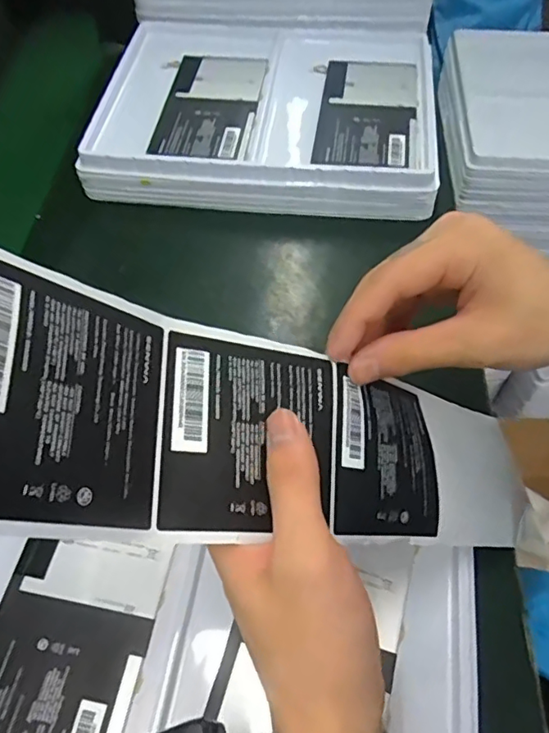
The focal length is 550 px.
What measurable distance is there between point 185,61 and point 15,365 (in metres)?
0.523

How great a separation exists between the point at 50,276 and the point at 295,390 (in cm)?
11.3

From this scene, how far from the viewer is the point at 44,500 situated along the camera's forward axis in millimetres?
168

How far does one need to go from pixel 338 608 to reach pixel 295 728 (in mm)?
45

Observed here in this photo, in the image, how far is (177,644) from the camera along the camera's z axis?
30.7 cm

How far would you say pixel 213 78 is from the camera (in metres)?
0.562

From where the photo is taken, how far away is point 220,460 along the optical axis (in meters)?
0.221

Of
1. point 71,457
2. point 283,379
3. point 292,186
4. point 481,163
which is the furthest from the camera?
point 481,163

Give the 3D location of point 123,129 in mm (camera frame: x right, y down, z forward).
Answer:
(-139, -218, 505)

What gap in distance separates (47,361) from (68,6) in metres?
0.836

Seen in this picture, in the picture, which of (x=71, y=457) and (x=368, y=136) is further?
(x=368, y=136)

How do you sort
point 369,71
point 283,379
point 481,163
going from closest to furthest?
1. point 283,379
2. point 369,71
3. point 481,163

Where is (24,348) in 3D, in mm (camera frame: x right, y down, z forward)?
(-78, -6, 172)

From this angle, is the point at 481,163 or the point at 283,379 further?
the point at 481,163

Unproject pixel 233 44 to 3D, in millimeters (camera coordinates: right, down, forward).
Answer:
(-46, -361, 615)

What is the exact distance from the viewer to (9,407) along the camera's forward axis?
0.164 meters

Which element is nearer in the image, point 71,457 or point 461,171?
point 71,457

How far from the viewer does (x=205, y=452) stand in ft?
0.717

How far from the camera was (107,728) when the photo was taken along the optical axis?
289mm

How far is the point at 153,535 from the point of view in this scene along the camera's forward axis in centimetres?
20.0

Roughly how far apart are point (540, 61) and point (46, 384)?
0.848 metres

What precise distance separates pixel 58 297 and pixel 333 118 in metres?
0.414

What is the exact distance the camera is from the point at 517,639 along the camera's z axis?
0.316m
